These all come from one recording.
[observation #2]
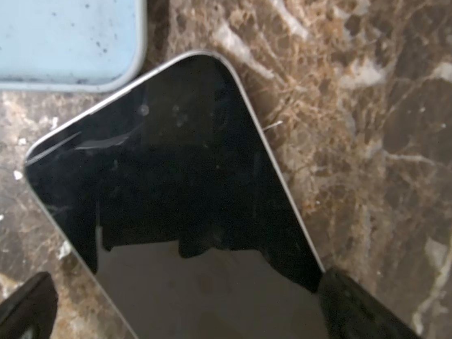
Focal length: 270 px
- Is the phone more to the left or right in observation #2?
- Left
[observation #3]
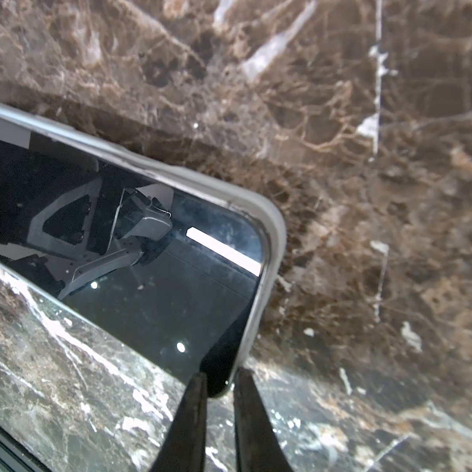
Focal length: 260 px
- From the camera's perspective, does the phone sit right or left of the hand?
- Left
